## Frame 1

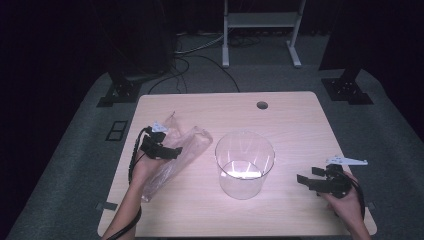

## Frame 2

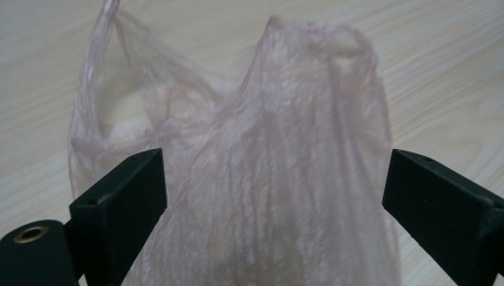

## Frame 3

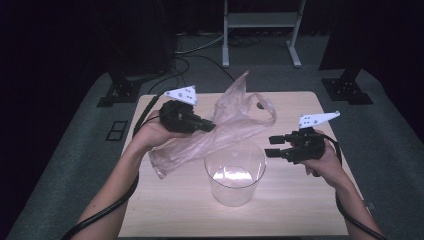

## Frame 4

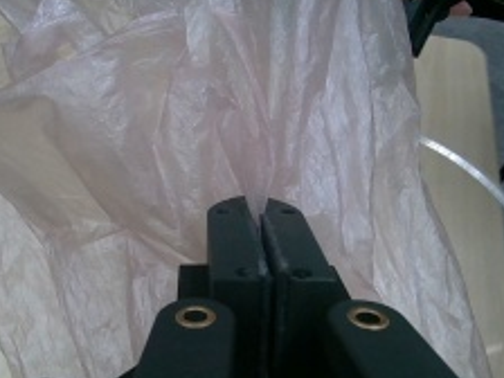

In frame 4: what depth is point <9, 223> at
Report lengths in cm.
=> 17.8 cm.
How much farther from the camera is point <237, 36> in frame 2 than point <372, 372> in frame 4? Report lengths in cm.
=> 15.9 cm.
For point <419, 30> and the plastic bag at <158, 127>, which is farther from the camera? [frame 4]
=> Point <419, 30>.
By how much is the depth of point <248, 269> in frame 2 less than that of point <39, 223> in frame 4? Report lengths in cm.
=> 4.0 cm.
